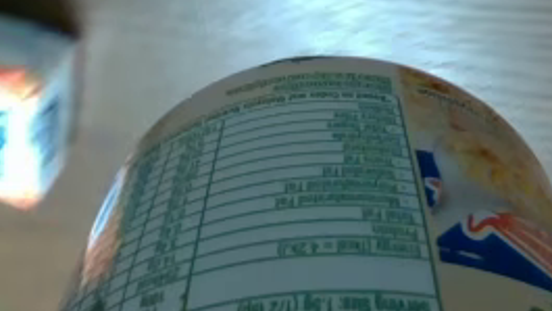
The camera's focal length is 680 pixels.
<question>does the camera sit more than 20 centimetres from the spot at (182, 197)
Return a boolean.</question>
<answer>false</answer>
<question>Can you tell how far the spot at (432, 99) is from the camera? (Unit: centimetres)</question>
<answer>around 8.3 centimetres</answer>
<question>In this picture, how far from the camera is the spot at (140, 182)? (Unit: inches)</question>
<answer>around 3.2 inches</answer>
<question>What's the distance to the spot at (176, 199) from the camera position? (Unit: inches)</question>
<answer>around 2.9 inches</answer>
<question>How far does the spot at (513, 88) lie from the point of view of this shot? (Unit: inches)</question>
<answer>around 6.9 inches</answer>
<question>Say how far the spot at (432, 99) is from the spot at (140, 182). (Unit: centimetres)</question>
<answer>around 3.7 centimetres</answer>
